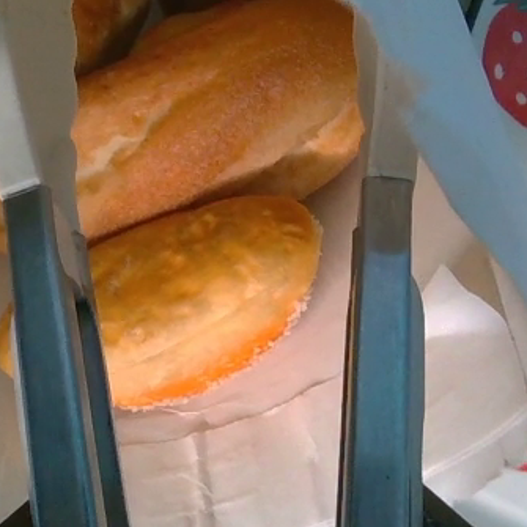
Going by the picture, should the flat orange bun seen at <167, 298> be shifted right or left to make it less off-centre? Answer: Right.
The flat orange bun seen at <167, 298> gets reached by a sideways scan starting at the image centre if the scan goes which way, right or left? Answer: Left.
